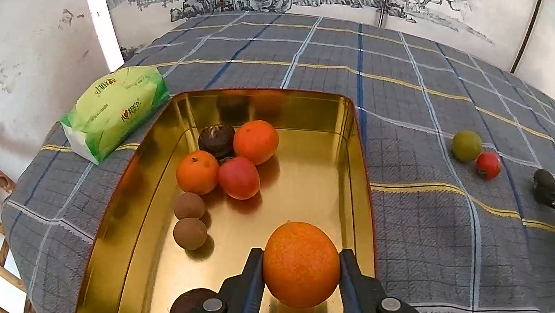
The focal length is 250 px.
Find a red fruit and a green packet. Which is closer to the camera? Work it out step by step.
Red fruit: pixel (238, 176), depth ≈ 19.0 cm
Green packet: pixel (123, 97), depth ≈ 22.6 cm
Comparison: 19.0 < 22.6
Closer: red fruit
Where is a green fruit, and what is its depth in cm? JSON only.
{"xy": [465, 146], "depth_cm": 23.6}
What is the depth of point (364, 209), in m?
0.162
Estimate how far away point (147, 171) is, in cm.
18.7
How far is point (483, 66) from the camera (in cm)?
47.9
